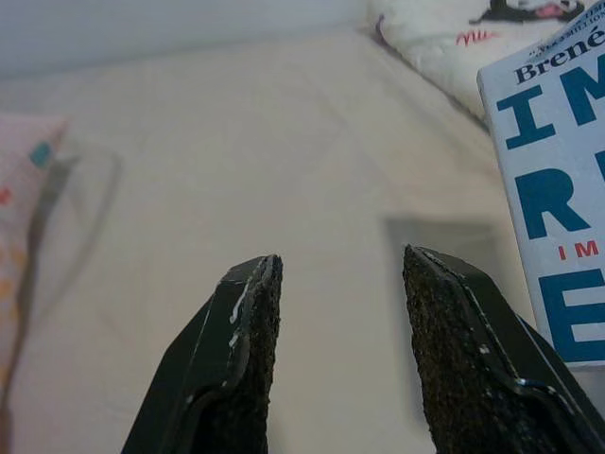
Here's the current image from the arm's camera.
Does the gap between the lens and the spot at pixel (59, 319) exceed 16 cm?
yes
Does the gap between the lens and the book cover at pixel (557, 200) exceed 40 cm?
no
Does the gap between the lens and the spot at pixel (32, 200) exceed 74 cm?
no
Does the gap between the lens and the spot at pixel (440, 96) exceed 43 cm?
yes
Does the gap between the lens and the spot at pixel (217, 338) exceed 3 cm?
yes
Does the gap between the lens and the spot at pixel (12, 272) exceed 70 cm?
no
